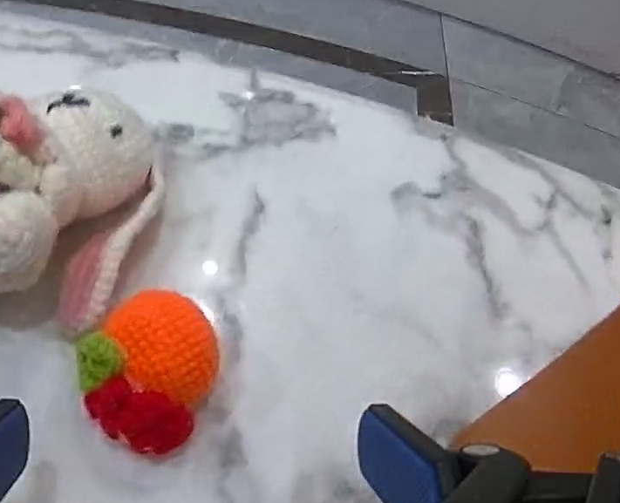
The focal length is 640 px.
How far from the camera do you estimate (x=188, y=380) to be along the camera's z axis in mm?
203

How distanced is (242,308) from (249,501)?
3.07 inches

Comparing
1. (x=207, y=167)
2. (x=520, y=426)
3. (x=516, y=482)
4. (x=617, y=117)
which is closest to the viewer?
(x=516, y=482)

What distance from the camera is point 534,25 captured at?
1164 mm

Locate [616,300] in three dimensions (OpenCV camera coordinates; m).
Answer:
(0.162, 0.024, 0.316)

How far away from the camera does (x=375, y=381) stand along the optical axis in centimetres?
25.6

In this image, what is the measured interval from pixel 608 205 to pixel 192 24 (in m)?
0.798

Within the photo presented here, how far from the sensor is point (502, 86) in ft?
3.586

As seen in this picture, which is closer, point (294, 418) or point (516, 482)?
point (516, 482)

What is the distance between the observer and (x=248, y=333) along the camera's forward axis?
254 millimetres

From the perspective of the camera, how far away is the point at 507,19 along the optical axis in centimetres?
116.3

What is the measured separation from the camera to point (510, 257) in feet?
1.023

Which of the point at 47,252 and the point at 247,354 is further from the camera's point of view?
the point at 247,354

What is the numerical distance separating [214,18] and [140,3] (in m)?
0.125

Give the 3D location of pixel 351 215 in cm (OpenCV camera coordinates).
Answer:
(1.9, -1.6, 30.0)

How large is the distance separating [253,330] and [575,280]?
0.171 metres

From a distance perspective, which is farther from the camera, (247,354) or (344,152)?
(344,152)

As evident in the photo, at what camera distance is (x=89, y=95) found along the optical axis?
0.775 feet

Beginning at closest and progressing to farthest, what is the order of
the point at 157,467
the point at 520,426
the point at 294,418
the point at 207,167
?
1. the point at 520,426
2. the point at 157,467
3. the point at 294,418
4. the point at 207,167

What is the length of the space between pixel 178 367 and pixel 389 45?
3.196 ft

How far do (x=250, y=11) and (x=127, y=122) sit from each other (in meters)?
0.871

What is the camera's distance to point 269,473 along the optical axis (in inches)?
8.81

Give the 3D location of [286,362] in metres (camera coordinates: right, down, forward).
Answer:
(-0.009, 0.043, 0.251)
